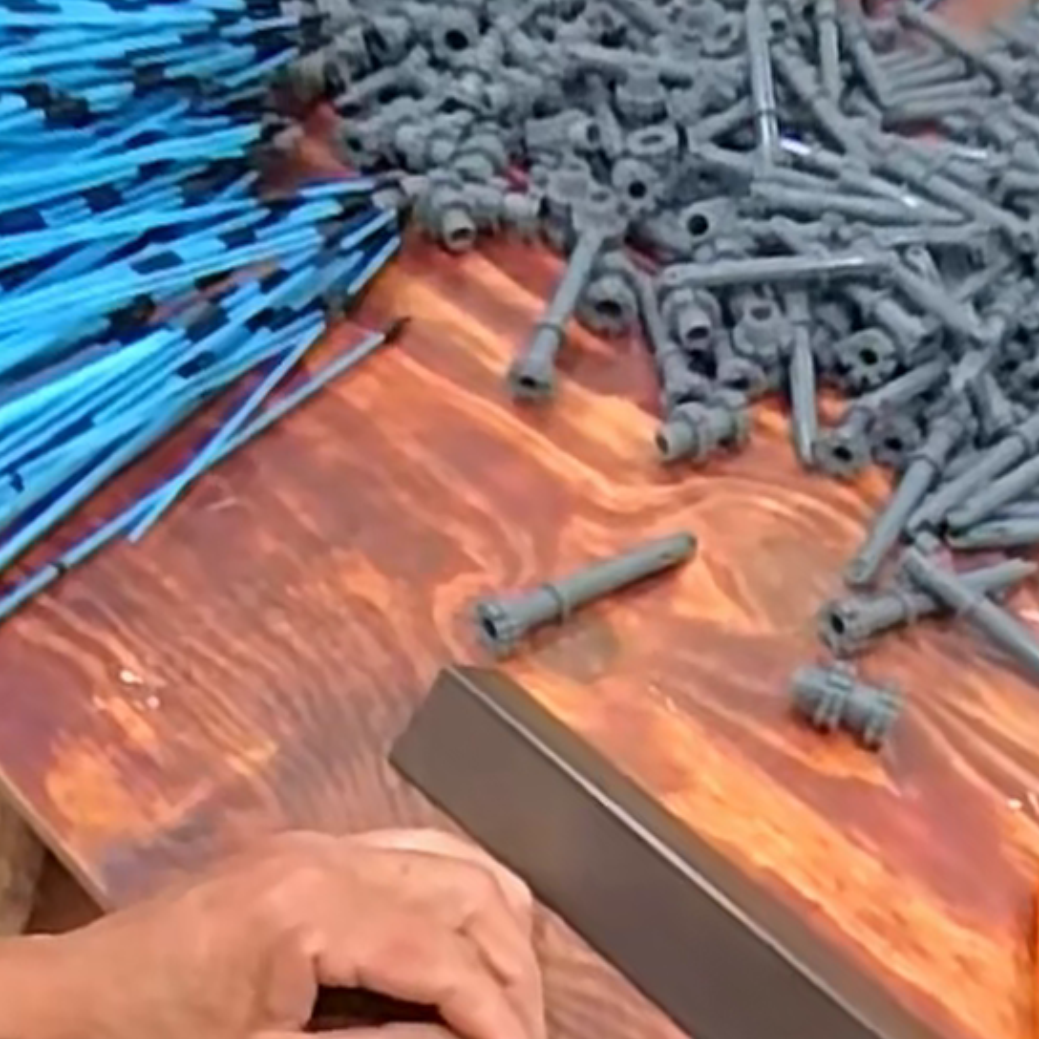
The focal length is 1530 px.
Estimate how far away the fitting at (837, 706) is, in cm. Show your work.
Opposite edges: (790, 681), (897, 721)
True size ≈ 3.9 cm
Size in the image = √((897 − 790)² + (721 − 681)²) = 114 px
Depth = focal length × true size / size in the image = 1530 × 3.9 / 114 = 52.3 cm
